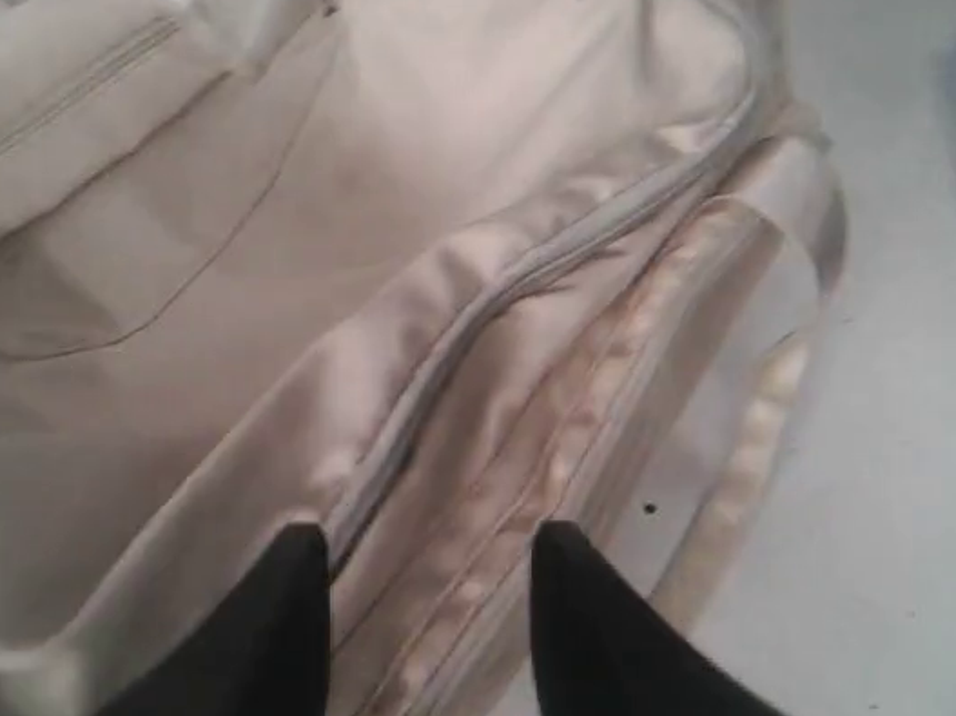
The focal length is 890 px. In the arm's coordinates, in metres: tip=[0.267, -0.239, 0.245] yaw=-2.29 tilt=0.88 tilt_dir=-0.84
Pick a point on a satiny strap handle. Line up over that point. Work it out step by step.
Satiny strap handle: pixel (760, 430)
Spot straight below the gripper: (366, 694)
Gap right in the image ≈ 0.185 m
Gap up in the image ≈ 0.134 m
Image right, in the arm's axes = (cos(yaw), sin(yaw)) = (cos(-2.29), sin(-2.29)) = (-0.659, -0.752)
Image up, in the arm's axes = (-sin(yaw), cos(yaw)) = (0.752, -0.659)
Move = gap right * image right + gap up * image up = 0.185 * (-0.659, -0.752) + 0.134 * (0.752, -0.659) = (-0.021, -0.227) m
Goal = tip + move = (0.267, -0.239) + (-0.021, -0.227) = (0.246, -0.466) m
Distance to move = sqrt((-0.021)^2 + (-0.227)^2) = 0.228 m
Already lined up (within 0.02 m)? 0.228 >= 0.02, so no
